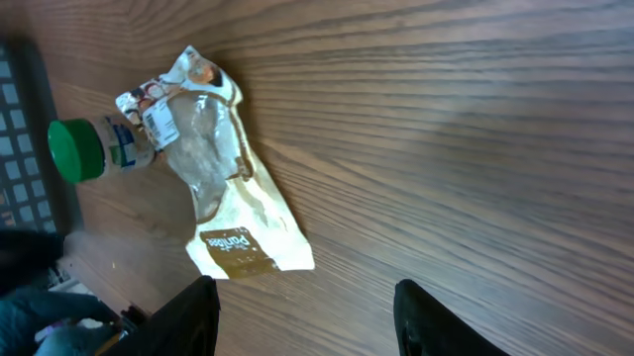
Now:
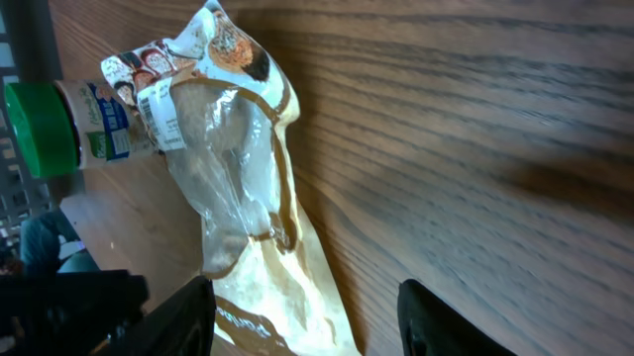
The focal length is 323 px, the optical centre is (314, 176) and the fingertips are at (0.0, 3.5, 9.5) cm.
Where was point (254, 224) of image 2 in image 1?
[227, 171]
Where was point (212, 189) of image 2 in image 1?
[199, 158]
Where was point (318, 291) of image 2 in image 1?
[271, 199]
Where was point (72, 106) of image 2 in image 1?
[98, 131]
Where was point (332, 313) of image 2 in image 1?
[281, 212]
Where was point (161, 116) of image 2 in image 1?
[161, 122]
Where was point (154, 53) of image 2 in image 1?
[153, 85]
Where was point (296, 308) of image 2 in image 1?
[260, 214]
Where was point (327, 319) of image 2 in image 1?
[280, 217]
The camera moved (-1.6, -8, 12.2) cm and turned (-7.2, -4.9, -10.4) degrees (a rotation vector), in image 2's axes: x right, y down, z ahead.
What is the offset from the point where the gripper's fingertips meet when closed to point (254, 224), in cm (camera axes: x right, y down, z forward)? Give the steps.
In image 1: (227, 171)
Lens distortion: small
With the camera's turn undone = (227, 171) rotated by (7.2, 4.9, 10.4) degrees = (261, 118)
Shift in y = 118 - 224 = -106 px
Pixels from centre = 118 - 176 = -58 px
Depth = (focal length * move down - pixels from centre * move ahead) / shift = (323 * (-8) - (-58) * 12.2) / (-106) = (-2584 - (-707.6)) / (-106) = -1876.4 / (-106) = 17.7 cm
Right of the camera = (x - centre x) * depth / focal length = (254 - 314) * 17.7 / 323 = -3.3 cm
Down from the camera = (y - centre y) * depth / focal length = (224 - 176) * 17.7 / 323 = 2.6 cm
Offset = (right, down, depth) - fingertips = (-3.3, 2.6, 17.7) - (0.0, 3.5, 9.5) = (-3.3, -0.9, 8.2) cm
Would the fingertips close on that exact spot? no
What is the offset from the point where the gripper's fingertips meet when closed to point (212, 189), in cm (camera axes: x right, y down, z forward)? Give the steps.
In image 1: (199, 158)
Lens distortion: small
With the camera's turn undone = (199, 158) rotated by (7.2, 4.9, 10.4) degrees = (236, 100)
Shift in y = 100 - 189 = -89 px
Pixels from centre = 100 - 176 = -76 px
Depth = (focal length * move down - pixels from centre * move ahead) / shift = (323 * (-8) - (-76) * 12.2) / (-89) = (-2584 - (-927.2)) / (-89) = -1656.8 / (-89) = 18.6 cm
Right of the camera = (x - centre x) * depth / focal length = (212 - 314) * 18.6 / 323 = -5.9 cm
Down from the camera = (y - centre y) * depth / focal length = (189 - 176) * 18.6 / 323 = 0.7 cm
Offset = (right, down, depth) - fingertips = (-5.9, 0.7, 18.6) - (0.0, 3.5, 9.5) = (-5.9, -2.8, 9.1) cm
Would the fingertips close on that exact spot? no
